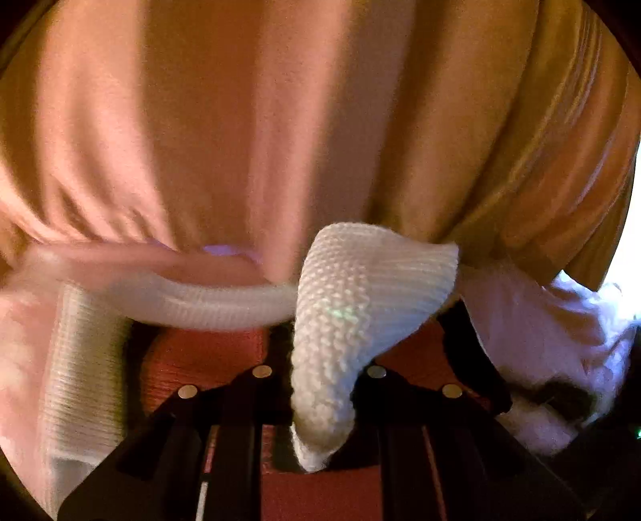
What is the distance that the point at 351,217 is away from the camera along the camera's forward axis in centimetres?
25.1

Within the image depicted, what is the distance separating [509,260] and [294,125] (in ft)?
1.541

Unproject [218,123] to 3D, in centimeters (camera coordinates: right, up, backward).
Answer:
(-8.9, 12.3, -18.5)

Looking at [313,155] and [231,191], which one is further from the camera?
[231,191]

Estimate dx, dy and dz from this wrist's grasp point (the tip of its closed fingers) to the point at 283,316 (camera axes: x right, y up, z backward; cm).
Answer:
(-3.7, -2.5, -12.6)

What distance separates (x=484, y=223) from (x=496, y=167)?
8.6cm

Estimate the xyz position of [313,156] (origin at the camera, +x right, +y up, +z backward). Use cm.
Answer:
(-0.4, 8.0, -17.9)

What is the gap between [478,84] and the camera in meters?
0.149

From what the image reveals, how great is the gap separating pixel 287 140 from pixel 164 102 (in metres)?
0.114

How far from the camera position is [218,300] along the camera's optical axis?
252 millimetres

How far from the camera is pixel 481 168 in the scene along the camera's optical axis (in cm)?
21.9

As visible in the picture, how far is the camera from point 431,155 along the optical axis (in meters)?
0.231

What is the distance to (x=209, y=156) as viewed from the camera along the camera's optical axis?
8.09 inches

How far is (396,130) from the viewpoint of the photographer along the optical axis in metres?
0.210

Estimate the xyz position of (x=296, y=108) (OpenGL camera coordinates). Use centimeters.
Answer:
(-1.6, 11.5, -16.1)

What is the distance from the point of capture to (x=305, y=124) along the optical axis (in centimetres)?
16.3

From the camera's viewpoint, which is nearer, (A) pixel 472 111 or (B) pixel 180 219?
(A) pixel 472 111

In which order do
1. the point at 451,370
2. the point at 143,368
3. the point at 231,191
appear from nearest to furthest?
1. the point at 143,368
2. the point at 451,370
3. the point at 231,191

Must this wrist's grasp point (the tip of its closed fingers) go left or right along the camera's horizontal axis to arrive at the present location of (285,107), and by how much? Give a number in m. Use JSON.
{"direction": "left", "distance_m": 0.026}

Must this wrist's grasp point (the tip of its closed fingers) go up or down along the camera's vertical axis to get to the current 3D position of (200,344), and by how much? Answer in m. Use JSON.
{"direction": "down", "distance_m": 0.042}

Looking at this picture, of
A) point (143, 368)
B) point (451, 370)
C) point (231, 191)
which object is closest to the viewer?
point (143, 368)

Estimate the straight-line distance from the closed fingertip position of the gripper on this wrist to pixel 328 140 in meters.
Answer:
0.133

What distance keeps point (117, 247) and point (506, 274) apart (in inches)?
26.32

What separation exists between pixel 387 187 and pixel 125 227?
0.324 m

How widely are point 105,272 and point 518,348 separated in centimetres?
61.1

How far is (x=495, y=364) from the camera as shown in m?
0.256
